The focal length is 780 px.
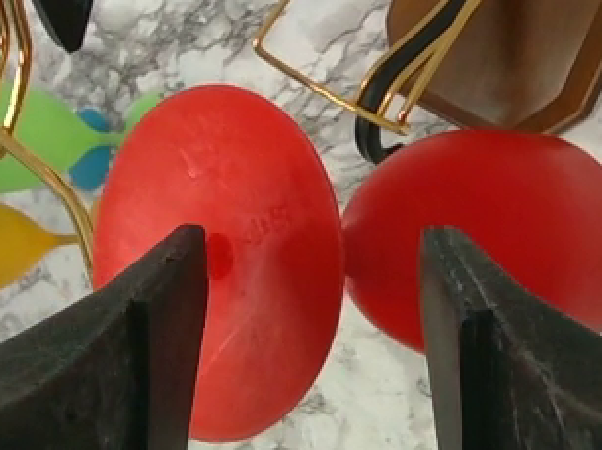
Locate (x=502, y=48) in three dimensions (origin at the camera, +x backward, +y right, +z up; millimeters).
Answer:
(-392, 105, 92)

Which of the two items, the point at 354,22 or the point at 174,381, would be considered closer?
the point at 174,381

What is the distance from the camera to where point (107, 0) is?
0.682 meters

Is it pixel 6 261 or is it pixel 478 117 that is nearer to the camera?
pixel 478 117

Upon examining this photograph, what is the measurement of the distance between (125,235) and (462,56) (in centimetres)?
27.7

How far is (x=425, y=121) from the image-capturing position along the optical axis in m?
0.447

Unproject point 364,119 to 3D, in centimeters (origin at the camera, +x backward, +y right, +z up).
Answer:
(-36.1, 3.0, 5.0)

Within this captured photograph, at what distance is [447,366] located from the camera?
120 mm

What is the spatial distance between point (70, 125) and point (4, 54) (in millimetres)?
349

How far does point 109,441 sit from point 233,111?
0.283 ft

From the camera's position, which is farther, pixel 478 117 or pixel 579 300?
pixel 478 117

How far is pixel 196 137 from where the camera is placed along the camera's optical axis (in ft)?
0.544

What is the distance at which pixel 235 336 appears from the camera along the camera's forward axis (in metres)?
0.159

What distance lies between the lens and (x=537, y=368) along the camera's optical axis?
3.15 inches

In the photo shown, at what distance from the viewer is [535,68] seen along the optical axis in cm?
38.0

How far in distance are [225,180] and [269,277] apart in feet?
0.073

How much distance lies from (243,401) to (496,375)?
3.19 inches

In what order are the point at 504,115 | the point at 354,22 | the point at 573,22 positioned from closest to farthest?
1. the point at 573,22
2. the point at 504,115
3. the point at 354,22

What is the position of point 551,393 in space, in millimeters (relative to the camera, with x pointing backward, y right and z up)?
(-70, 23, -15)

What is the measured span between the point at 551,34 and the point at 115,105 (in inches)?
16.53

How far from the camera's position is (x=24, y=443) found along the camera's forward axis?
67 millimetres

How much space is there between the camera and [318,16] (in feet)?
1.652

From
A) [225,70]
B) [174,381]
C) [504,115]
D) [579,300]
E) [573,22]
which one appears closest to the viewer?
[174,381]
